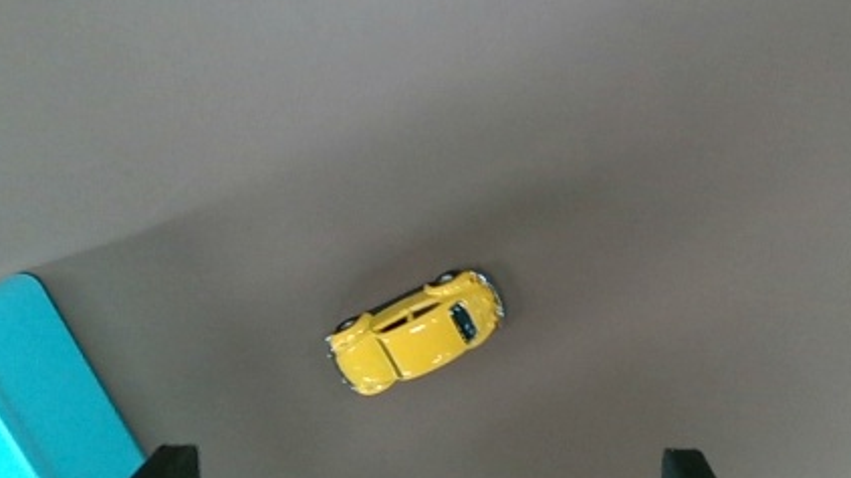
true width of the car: 4.8cm
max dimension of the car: 10.5cm
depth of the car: 45.0cm
